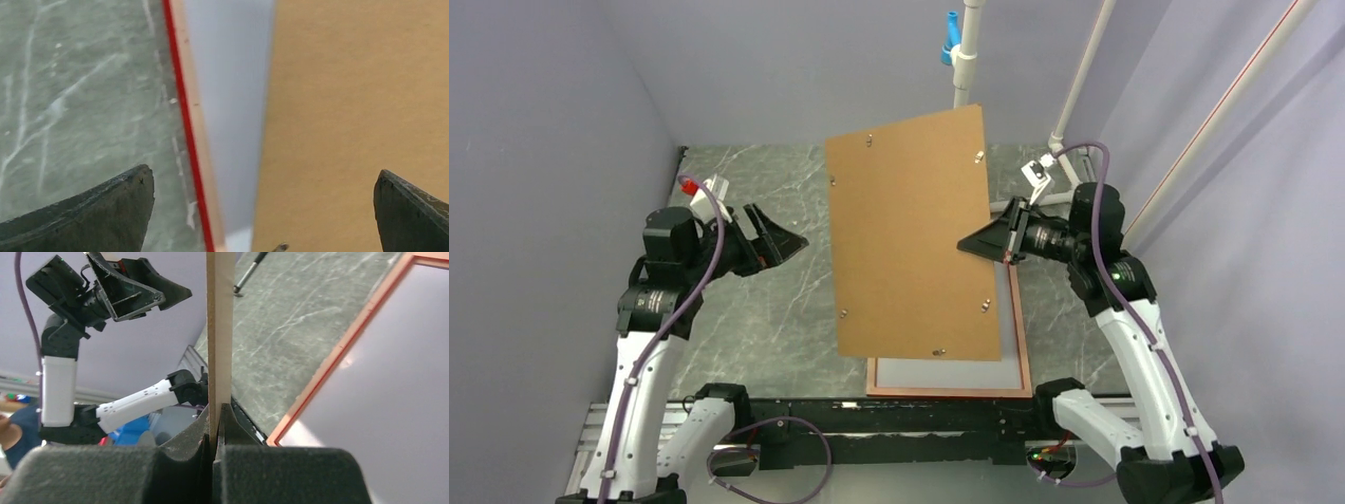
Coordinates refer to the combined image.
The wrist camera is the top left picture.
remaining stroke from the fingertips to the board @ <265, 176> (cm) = 5.6
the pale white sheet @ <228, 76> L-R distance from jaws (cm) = left by 6.2
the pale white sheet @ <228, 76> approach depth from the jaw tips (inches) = 11.3
